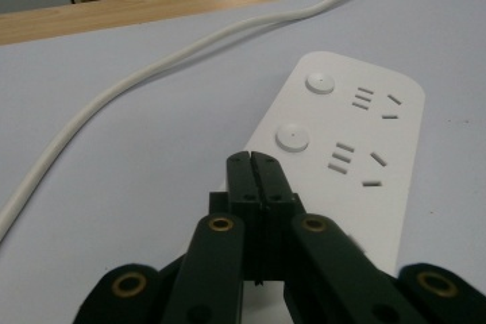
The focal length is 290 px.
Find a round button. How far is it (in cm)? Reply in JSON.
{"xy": [292, 137], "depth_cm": 12.8}
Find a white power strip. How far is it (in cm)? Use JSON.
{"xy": [338, 128], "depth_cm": 13.4}
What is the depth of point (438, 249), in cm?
13.4
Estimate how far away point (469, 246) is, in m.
0.14
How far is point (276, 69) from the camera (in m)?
0.21
